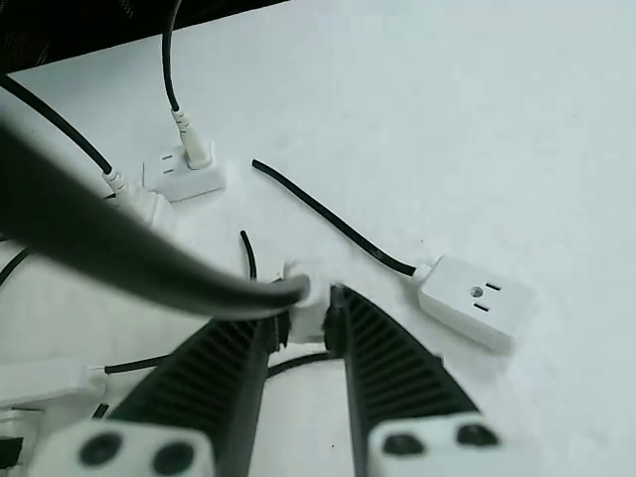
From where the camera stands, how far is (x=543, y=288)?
22.7cm

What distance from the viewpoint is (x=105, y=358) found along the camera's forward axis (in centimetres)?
24.3

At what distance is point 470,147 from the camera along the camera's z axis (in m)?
0.28

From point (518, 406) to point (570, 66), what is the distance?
0.752 feet

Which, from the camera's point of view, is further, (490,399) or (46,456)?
(490,399)

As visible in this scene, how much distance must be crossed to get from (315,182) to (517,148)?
125 mm

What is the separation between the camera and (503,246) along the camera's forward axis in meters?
0.24

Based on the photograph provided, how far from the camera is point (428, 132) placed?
0.29m

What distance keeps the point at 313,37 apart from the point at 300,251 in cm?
19.6

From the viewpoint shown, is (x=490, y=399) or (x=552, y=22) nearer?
(x=490, y=399)

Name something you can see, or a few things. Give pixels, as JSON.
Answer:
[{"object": "held plug", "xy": [299, 283]}]

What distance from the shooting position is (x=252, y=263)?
25.7 centimetres

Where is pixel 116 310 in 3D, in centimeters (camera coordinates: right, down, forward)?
(-12.0, 4.1, 25.7)

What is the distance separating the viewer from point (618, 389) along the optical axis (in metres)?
0.20

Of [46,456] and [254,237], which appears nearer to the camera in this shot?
[46,456]

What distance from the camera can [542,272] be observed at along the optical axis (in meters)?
0.23

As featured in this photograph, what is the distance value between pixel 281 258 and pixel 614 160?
0.20 meters

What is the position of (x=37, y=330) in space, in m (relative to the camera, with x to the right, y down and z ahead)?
(-0.167, 0.053, 0.258)
